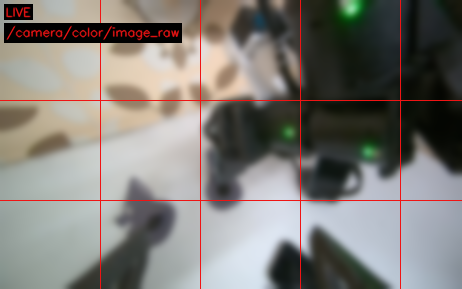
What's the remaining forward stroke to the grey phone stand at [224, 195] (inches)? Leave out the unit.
8.5
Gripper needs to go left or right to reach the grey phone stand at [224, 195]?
left
